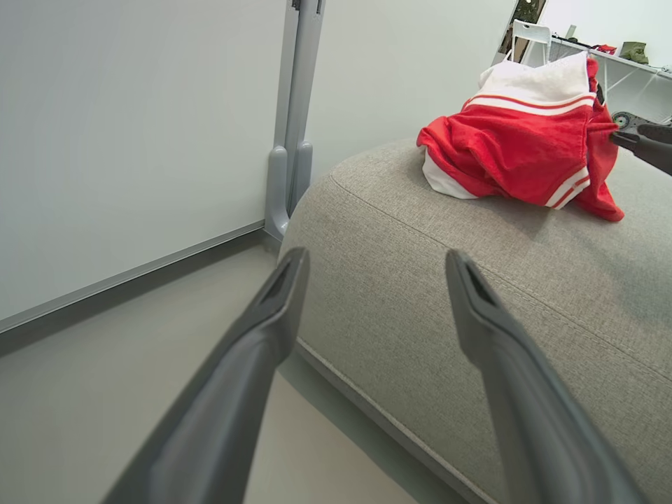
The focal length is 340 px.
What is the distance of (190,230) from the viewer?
0.588 m

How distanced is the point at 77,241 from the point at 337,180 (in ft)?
1.147

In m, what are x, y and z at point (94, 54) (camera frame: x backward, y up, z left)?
(-0.367, 0.211, 0.258)

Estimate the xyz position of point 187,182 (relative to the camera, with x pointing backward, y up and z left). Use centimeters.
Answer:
(-53.9, 10.8, 22.6)

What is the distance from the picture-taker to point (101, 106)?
399 mm

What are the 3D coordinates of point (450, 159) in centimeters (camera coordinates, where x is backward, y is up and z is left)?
(-33.2, 9.4, -11.6)

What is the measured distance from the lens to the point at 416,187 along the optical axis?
1.157 feet

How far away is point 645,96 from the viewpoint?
8.618 feet

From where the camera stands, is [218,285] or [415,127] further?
[415,127]

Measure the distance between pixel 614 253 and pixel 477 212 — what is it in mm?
134

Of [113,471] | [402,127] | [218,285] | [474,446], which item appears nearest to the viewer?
[474,446]

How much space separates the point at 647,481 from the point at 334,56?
70.9 centimetres

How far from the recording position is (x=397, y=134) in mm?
949

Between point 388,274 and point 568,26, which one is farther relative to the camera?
point 568,26

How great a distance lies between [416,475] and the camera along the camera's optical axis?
0.451 metres

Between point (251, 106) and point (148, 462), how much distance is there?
0.574 meters

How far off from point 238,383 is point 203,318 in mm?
565

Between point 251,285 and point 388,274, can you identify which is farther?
point 251,285

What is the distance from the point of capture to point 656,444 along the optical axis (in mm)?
223

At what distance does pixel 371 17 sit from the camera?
2.084 ft

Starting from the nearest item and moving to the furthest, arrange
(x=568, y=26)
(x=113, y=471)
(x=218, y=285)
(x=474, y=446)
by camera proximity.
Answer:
(x=474, y=446)
(x=113, y=471)
(x=218, y=285)
(x=568, y=26)

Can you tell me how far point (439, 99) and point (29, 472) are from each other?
1173 mm

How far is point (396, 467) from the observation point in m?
0.456
